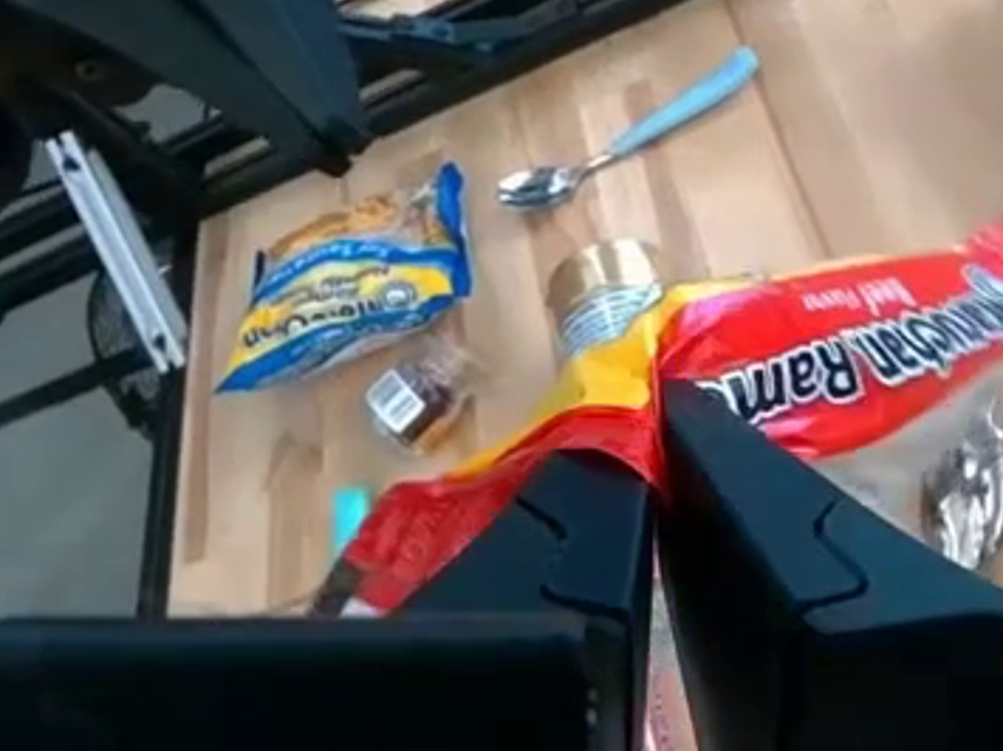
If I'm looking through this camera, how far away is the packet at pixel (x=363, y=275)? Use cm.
roughly 49 cm

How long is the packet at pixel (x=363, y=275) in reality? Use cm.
roughly 13 cm

